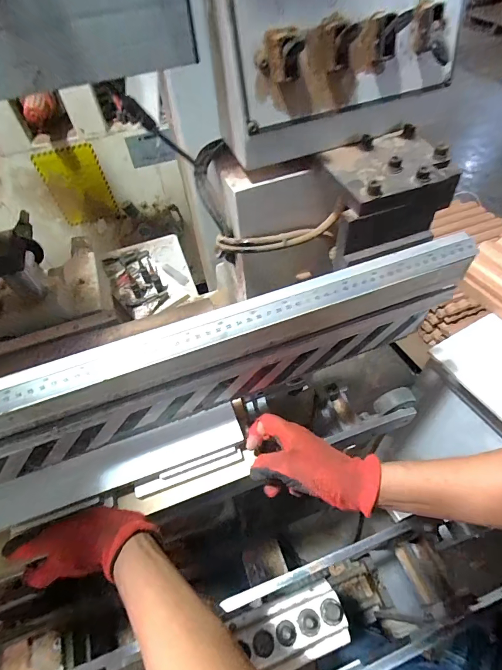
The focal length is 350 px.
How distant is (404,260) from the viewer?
0.355m

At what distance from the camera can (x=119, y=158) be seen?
4.255 ft

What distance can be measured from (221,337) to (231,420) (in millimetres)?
176

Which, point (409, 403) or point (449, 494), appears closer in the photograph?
point (449, 494)

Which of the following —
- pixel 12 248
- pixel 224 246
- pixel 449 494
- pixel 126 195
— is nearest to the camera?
pixel 449 494

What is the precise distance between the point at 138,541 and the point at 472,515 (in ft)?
1.121

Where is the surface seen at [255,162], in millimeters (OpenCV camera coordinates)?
(4, -174, 358)

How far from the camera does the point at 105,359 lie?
1.027ft

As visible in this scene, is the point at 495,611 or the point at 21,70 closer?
the point at 21,70

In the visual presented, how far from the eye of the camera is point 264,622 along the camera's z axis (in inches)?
18.66

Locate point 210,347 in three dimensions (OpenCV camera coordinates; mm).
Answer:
(-38, 12, 327)

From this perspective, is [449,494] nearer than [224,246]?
Yes

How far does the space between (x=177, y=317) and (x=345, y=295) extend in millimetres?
300

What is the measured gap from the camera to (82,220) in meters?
1.413

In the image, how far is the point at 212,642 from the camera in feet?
0.952

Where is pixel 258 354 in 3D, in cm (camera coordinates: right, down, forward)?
(0.8, 2.0, 36.5)

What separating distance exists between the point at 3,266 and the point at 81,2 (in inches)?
13.99

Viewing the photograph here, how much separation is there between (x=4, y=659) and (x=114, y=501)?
40.98 inches

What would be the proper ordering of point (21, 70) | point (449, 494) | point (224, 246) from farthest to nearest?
point (224, 246) → point (449, 494) → point (21, 70)

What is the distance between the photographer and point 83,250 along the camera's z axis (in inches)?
28.28

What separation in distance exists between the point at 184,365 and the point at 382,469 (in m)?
0.229

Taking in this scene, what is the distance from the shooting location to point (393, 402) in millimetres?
514

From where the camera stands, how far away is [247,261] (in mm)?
471
